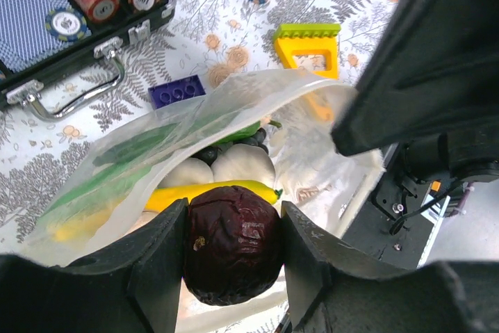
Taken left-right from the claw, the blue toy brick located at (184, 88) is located 6.4 cm left.
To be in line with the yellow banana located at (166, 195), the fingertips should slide 5.7 cm left.
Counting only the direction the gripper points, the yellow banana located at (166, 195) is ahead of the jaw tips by 6.1 cm.
